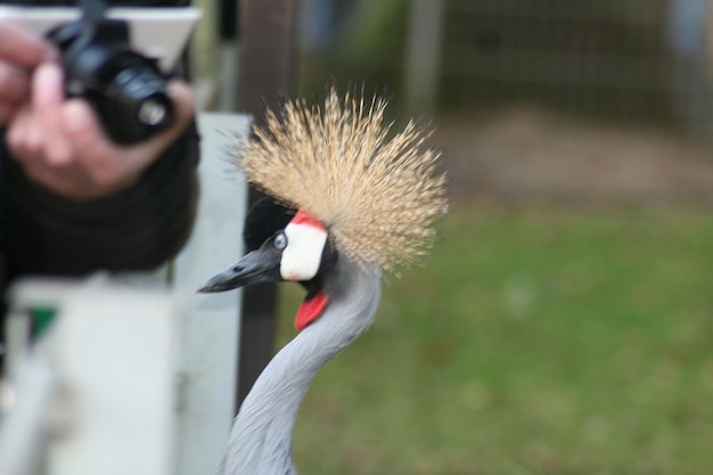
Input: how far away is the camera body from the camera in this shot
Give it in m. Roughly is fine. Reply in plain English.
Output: It's roughly 1.3m from the lens.
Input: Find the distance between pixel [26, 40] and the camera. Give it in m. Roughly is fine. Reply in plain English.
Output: About 1.3m.
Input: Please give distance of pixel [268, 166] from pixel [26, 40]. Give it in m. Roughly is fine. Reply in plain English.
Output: Around 0.3m.
